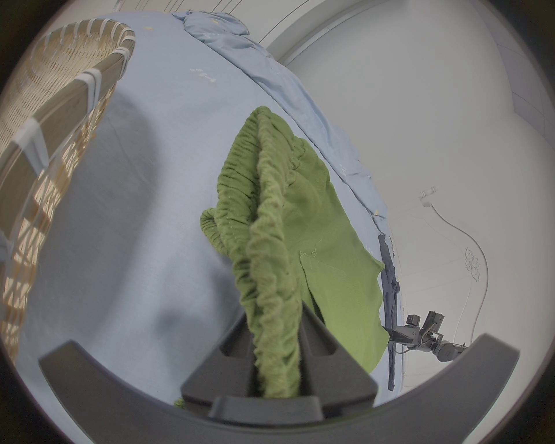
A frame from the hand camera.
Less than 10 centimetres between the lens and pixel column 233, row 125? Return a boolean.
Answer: false
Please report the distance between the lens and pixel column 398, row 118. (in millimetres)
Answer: Depth: 981 millimetres.
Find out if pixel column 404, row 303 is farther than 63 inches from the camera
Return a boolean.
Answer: false
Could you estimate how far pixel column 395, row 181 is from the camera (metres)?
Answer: 1.268 metres or so.
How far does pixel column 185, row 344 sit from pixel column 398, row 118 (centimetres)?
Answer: My estimate is 183.3 centimetres.
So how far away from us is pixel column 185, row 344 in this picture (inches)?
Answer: Estimated at 2.8 inches.
